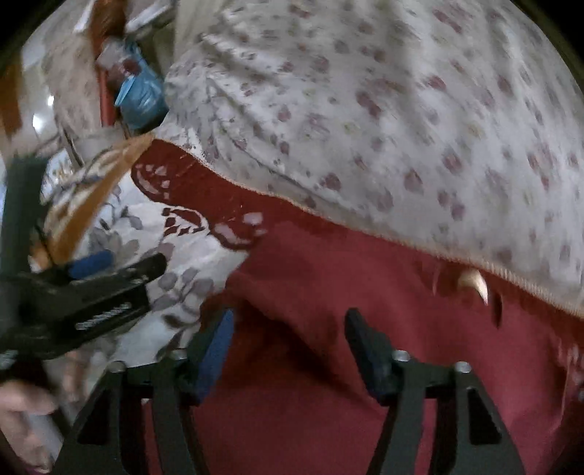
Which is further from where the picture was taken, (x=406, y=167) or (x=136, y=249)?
(x=136, y=249)

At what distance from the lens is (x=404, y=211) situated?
0.25 meters

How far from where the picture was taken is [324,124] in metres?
0.28

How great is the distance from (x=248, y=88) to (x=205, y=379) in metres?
0.46

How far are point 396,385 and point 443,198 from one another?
0.776 ft

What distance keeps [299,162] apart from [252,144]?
10.1cm

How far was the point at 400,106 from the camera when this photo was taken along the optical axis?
21.3cm

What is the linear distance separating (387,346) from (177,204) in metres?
0.40

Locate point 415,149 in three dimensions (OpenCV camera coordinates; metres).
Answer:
(0.153, -0.122, 0.218)

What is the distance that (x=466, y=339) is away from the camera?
5.28 inches

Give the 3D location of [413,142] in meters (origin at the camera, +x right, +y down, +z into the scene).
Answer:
(0.152, -0.132, 0.217)

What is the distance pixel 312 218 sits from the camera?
12.29 inches

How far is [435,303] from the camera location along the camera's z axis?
0.561 ft

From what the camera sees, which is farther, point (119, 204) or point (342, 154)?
point (119, 204)

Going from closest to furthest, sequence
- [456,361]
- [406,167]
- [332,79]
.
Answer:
[456,361] < [406,167] < [332,79]

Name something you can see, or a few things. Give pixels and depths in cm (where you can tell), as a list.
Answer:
- pale tag (475, 281): 16.8 cm
- plain dark red garment (329, 292)

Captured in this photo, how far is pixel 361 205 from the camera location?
11.12 inches

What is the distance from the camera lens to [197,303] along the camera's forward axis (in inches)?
7.99
